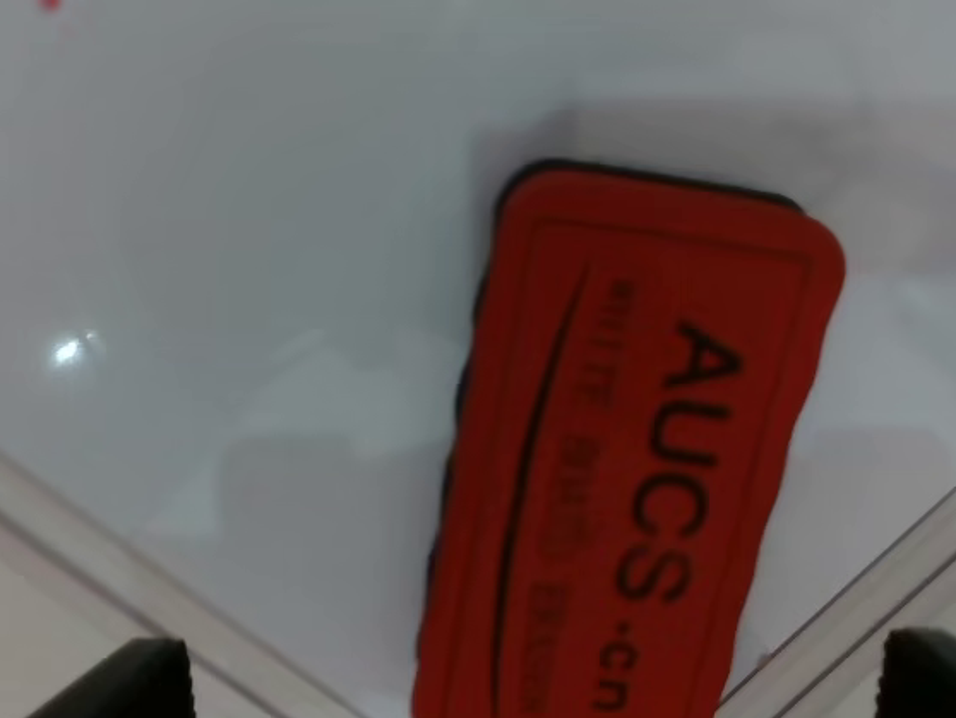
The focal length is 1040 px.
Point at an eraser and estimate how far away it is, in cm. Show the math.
Pixel: (627, 465)
Endpoints: (453, 444), (772, 506)
Span in pixels = sqrt((772 - 453)^2 + (506 - 444)^2) = 325 px
True span: about 5.5 cm
Distance from the camera = focal length * true span / span in pixels = 1040 * 5.5 / 325 = 17.6 cm
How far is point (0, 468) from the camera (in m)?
0.20
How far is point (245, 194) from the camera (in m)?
0.18
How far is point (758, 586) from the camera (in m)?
0.20
